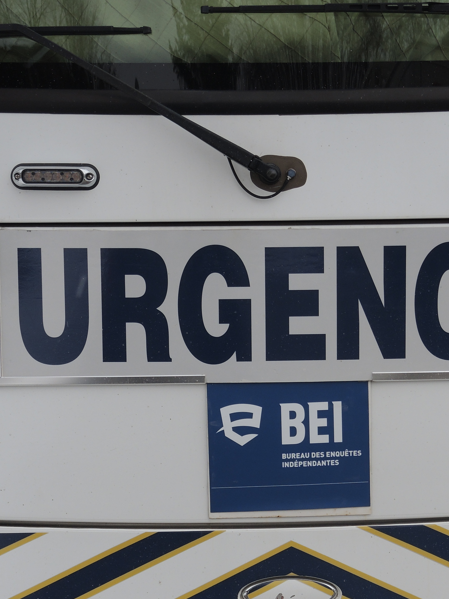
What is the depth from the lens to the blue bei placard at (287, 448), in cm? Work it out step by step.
Edge pixels: (208, 448), (369, 448)
True size across the line of sight ≈ 25.3 cm
Apparent size = 369 - 208 = 161 px
Focal length ≈ 2230 px
Distance = focal length * true size / apparent size = 2230 * 25.3 / 161 = 350.4 cm
